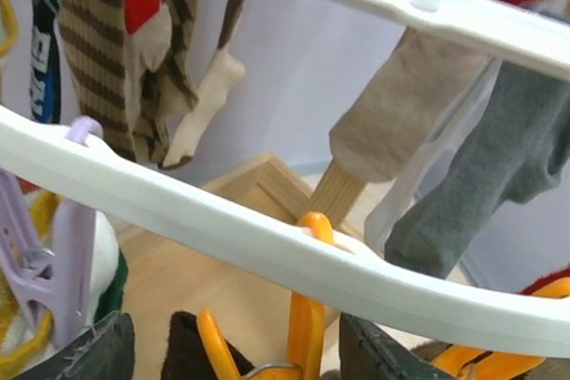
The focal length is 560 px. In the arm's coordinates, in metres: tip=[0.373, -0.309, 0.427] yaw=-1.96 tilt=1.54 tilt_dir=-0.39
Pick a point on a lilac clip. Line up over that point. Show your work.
Lilac clip: pixel (45, 272)
Spot straight below the gripper: (235, 326)
Gap right in the picture ≈ -0.053 m
Gap up in the picture ≈ 0.013 m
Picture right, in the arm's axes = (cos(yaw), sin(yaw)) = (cos(-1.96), sin(-1.96)) = (-0.379, -0.925)
Picture up, in the arm's axes = (-sin(yaw), cos(yaw)) = (0.925, -0.379)
Move = gap right × picture right + gap up × picture up = -0.053 × (-0.379, -0.925) + 0.013 × (0.925, -0.379) = (0.032, 0.044) m
Target = tip + move = (0.373, -0.309) + (0.032, 0.044) = (0.405, -0.265) m
Length of the move = √(0.032² + 0.044²) = 0.054 m
Lined up already (within 0.02 m)? 0.054 ≥ 0.02, so no
